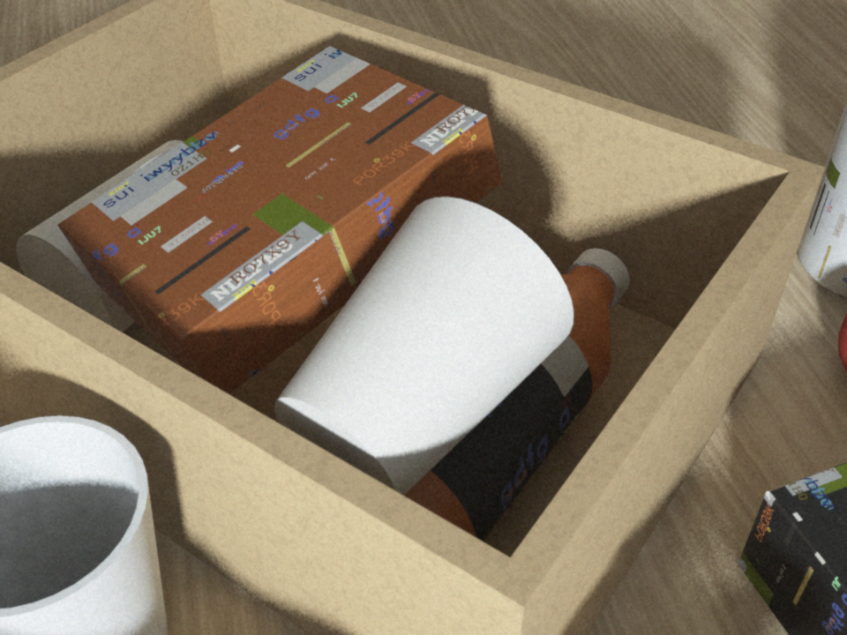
viewer distance to pixel (339, 611) = 365 millimetres
extra camera distance the box at (278, 211) compared to pixel (528, 268) = 61 millimetres
range to the cup at (429, 342) = 335 millimetres
